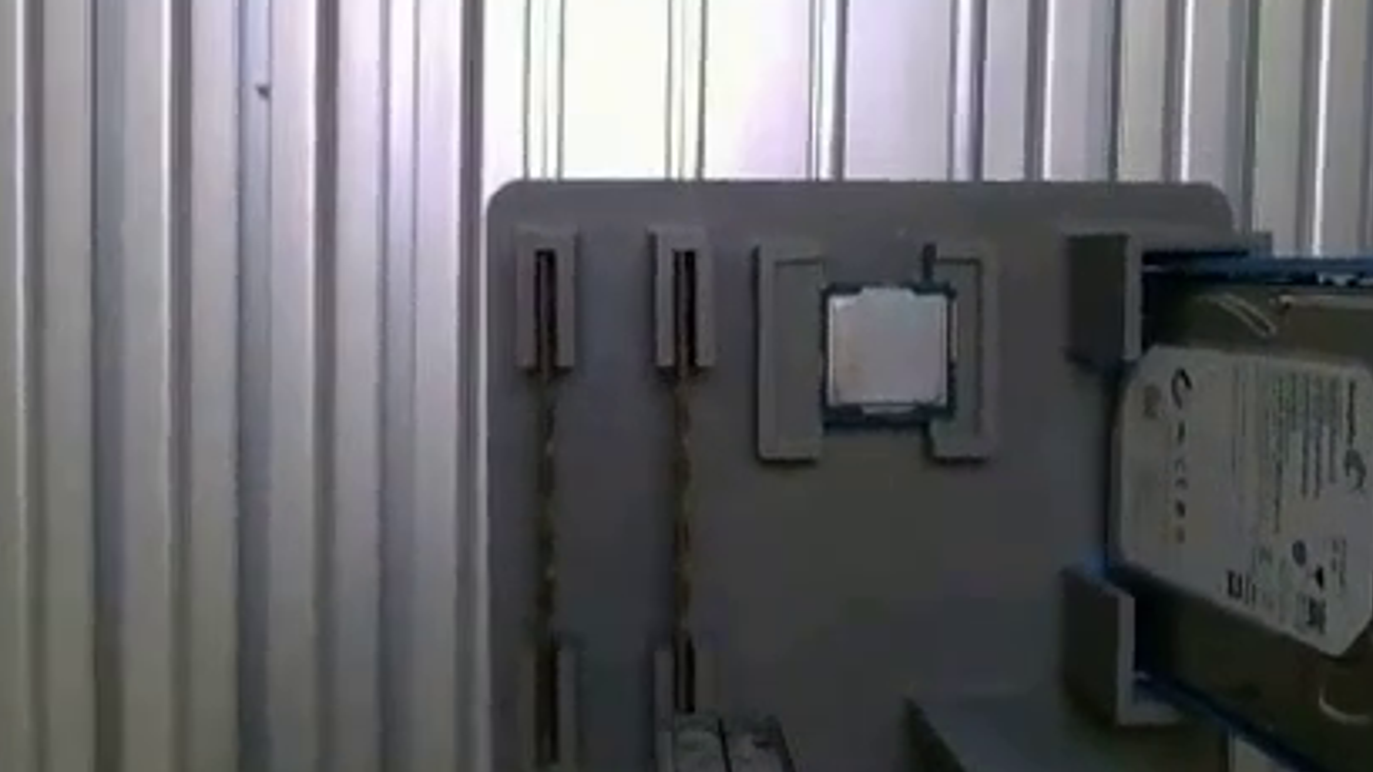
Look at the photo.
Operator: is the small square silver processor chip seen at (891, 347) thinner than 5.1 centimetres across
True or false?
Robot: true
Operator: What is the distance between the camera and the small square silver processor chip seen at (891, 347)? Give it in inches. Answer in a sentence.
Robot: The depth of the small square silver processor chip seen at (891, 347) is 13.9 inches.
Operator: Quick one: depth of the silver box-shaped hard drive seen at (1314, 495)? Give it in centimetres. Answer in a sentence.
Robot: The silver box-shaped hard drive seen at (1314, 495) appears at a camera distance of 26.9 centimetres.
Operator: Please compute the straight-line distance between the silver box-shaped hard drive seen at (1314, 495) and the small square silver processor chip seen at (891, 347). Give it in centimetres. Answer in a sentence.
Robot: Measured point to point, the silver box-shaped hard drive seen at (1314, 495) and the small square silver processor chip seen at (891, 347) are 11.3 centimetres apart.
